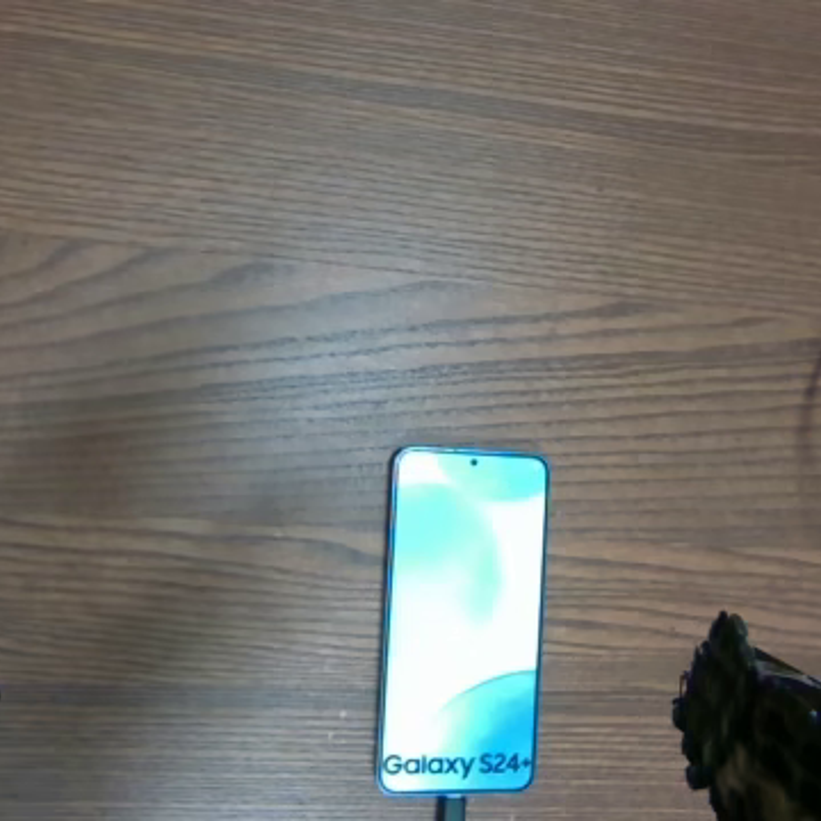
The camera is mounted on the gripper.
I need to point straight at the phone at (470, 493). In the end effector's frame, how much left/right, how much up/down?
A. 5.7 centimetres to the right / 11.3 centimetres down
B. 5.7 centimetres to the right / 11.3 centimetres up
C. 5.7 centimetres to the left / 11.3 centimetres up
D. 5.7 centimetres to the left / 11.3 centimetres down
A
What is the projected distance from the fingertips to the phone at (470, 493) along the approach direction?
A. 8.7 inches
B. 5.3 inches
A
